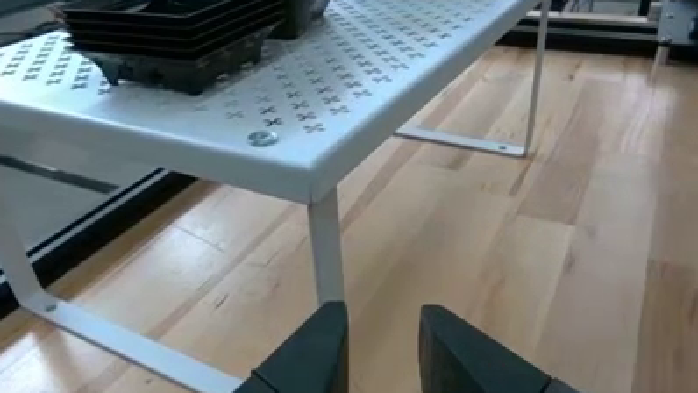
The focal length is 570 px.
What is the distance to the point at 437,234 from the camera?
39.3 centimetres

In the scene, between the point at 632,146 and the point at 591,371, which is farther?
the point at 632,146

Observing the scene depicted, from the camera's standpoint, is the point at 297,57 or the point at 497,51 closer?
the point at 297,57

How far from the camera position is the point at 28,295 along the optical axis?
340mm

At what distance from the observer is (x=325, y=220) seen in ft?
0.63

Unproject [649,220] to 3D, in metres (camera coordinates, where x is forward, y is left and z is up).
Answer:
(0.391, -0.207, -0.016)

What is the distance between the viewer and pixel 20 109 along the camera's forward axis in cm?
23.5

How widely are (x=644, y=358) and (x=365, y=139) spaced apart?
0.651 ft

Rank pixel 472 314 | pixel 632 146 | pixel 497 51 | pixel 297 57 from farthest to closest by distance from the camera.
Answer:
pixel 497 51
pixel 632 146
pixel 472 314
pixel 297 57

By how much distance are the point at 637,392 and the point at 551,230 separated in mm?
137

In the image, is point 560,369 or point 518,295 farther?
point 518,295

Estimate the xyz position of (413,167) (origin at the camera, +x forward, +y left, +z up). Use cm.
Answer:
(47.7, -5.3, 2.4)

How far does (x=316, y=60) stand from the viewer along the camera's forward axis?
263 millimetres

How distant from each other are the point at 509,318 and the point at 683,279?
4.38 inches

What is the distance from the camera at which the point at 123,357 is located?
306 mm

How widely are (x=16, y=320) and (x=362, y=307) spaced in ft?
0.69

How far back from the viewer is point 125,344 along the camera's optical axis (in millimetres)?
313

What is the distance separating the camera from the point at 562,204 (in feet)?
1.36

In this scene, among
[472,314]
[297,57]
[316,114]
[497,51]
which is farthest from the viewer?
[497,51]

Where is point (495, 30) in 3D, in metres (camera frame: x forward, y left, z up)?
(0.317, -0.080, 0.090)

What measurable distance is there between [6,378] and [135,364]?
71 mm

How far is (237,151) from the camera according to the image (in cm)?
18.5

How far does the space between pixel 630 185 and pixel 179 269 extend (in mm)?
335
